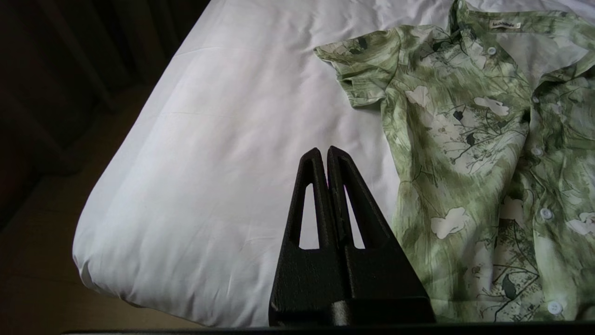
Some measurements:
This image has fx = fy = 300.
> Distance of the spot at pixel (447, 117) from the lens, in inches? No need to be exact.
17 inches
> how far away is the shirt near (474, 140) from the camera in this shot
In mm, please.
417 millimeters
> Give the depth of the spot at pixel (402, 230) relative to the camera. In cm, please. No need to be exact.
32 centimeters
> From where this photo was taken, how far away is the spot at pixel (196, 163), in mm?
344 millimeters
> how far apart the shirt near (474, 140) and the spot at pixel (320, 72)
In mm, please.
250 millimeters
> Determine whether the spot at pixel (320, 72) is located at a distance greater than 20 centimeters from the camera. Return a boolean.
true
